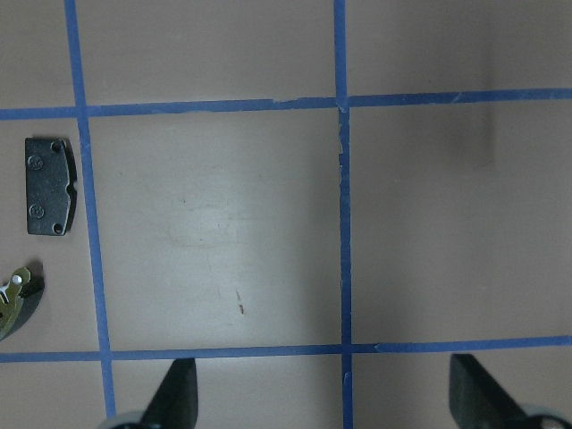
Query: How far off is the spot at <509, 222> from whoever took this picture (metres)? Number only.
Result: 0.394
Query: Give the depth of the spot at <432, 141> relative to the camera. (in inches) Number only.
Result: 15.1
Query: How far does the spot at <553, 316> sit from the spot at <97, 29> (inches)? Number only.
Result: 20.0
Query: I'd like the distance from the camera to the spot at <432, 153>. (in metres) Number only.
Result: 0.384
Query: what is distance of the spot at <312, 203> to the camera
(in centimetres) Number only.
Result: 39.2
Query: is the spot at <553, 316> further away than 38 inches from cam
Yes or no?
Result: No
